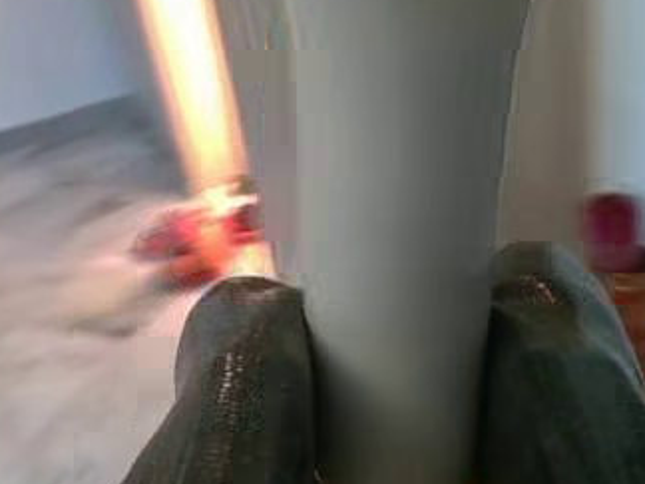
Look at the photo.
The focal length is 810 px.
The spot at <233, 12> closer than the spot at <333, 220>?
[A] No [B] Yes
-> A
So is the spot at <351, 238> further from the camera than 2 inches, would you say?
[A] No [B] Yes
-> B
Has the broom @ <395, 194> got more than 3.9 inches of space between it and the camera?
[A] No [B] Yes
-> A
How far away from the viewer does the spot at <367, 58> sit?
[A] 3 inches [B] 5 inches [C] 9 inches [D] 16 inches
-> A
How far is the broom @ <395, 194> from the spot at <440, 413> in inches?
-> 1 inch
Is the spot at <291, 327> in excess of 5 inches from the lens?
[A] Yes [B] No
-> B
In this photo, does the spot at <309, 361> lie less than 6 inches from the point the shot was taken from?
[A] Yes [B] No
-> A
